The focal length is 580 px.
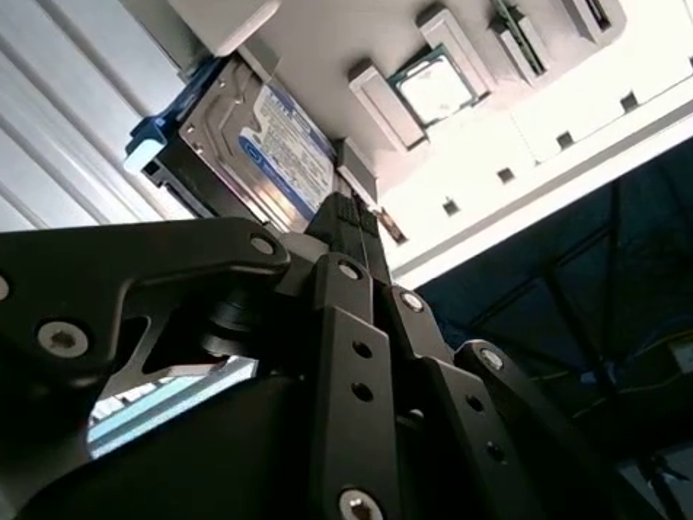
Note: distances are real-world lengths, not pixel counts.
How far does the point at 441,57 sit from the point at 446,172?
80 mm

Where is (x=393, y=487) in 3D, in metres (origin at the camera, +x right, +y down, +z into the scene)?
(0.006, 0.028, 0.071)

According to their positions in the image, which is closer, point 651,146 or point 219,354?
point 219,354

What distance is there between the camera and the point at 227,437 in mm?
74

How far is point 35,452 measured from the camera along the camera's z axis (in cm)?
6.6

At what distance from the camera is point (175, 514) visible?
2.40 inches

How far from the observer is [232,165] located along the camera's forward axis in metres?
0.22

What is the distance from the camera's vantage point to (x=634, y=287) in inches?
55.89

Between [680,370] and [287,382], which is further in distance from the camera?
[680,370]

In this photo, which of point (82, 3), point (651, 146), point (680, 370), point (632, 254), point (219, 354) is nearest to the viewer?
point (219, 354)

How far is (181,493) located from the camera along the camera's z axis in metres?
0.06

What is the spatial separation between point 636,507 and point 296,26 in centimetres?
29.3

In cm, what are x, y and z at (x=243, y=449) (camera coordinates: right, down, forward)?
(-1.3, 2.5, 7.4)

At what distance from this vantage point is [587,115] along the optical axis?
1.176 ft

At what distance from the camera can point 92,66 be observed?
337 millimetres

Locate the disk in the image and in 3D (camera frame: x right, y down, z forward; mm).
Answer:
(262, 147), at (-37, -49, 252)

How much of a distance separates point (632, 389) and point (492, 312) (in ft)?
1.67

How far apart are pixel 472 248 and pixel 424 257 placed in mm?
33
